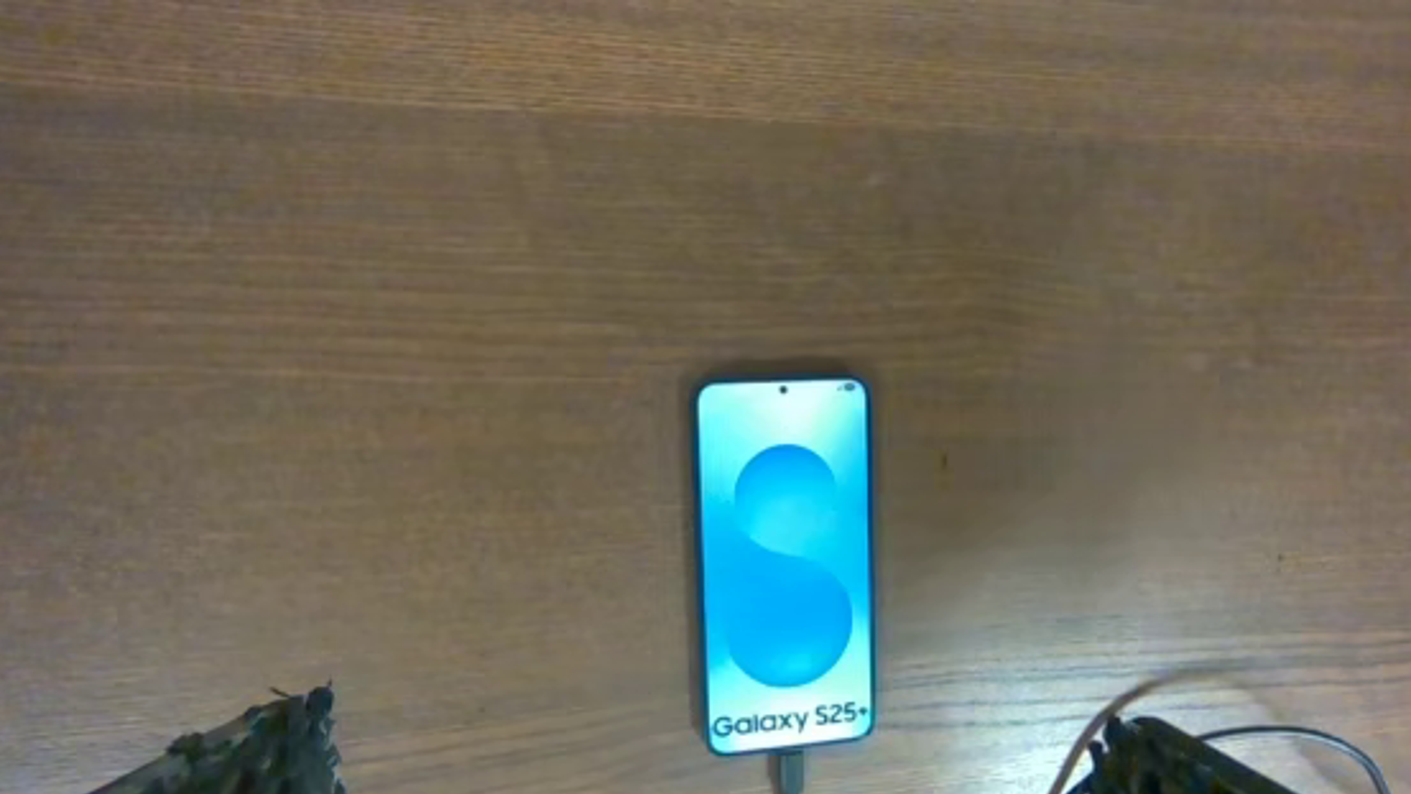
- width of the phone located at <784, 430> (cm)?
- Approximately 7.4 centimetres
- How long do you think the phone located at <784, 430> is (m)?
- Approximately 0.155 metres
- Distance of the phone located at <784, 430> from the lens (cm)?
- Approximately 34.2 centimetres
